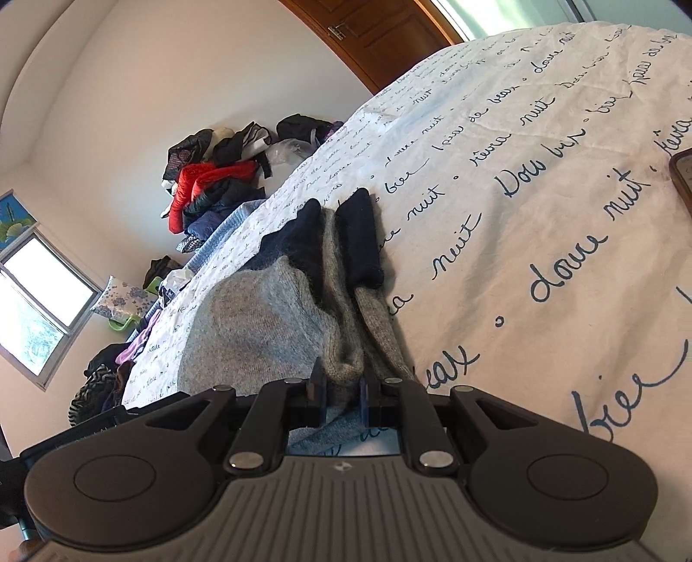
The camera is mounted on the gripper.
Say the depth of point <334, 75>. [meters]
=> 2.06 m.
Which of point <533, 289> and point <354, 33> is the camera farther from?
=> Probably point <354, 33>.
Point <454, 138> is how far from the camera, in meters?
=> Close to 0.26 m.
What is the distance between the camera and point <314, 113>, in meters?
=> 2.21 m, roughly.
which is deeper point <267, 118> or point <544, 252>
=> The more distant is point <267, 118>.
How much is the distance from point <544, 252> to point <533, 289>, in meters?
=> About 0.02 m, straight-line.
